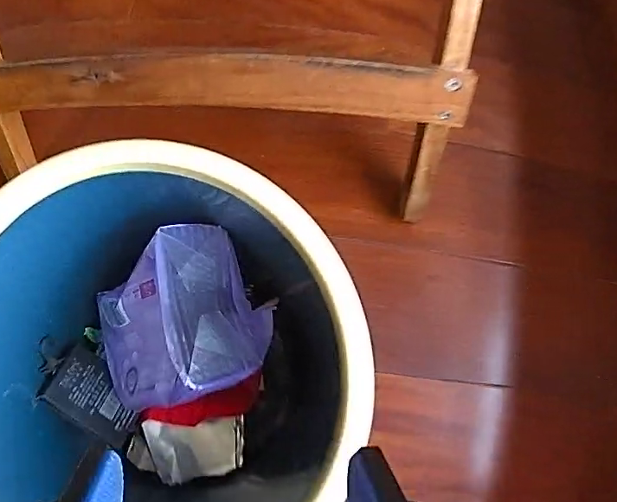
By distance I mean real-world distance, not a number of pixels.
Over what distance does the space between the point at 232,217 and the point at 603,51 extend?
610 mm

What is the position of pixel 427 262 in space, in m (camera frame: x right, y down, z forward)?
(0.122, 0.010, 0.538)

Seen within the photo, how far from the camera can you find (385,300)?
1.730 ft

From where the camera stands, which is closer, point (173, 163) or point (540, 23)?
point (173, 163)

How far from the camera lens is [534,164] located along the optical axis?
22.45 inches

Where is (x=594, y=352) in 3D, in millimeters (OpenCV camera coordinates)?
(324, 103, 530)

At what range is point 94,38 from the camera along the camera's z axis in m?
0.572

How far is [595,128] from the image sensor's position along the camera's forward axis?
0.589 metres

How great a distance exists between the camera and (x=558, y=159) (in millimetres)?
574

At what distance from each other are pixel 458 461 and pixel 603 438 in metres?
0.184

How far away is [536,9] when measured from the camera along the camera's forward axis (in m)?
0.624

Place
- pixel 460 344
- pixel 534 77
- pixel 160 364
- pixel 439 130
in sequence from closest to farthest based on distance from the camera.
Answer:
pixel 160 364 < pixel 439 130 < pixel 460 344 < pixel 534 77

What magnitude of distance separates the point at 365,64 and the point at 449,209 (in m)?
0.224

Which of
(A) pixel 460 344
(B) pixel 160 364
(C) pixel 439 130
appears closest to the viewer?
(B) pixel 160 364

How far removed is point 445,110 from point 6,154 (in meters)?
0.396

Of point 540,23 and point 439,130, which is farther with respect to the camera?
point 540,23

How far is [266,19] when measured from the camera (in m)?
0.590

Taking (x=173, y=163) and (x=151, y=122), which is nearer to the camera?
(x=173, y=163)

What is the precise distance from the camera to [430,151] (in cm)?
45.3

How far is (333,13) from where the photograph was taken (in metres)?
0.597

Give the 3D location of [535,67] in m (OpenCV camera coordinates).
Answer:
(0.288, -0.233, 0.600)

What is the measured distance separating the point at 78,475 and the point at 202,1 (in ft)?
2.011

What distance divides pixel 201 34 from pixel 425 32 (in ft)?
0.868
